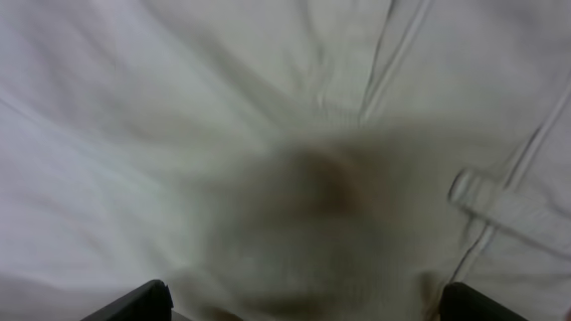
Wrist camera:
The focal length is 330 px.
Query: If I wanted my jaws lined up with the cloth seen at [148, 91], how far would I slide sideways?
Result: 7.4 centimetres left
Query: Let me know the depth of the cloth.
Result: 15.2 centimetres
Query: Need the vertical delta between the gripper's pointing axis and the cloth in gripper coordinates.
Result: 4.6 centimetres up
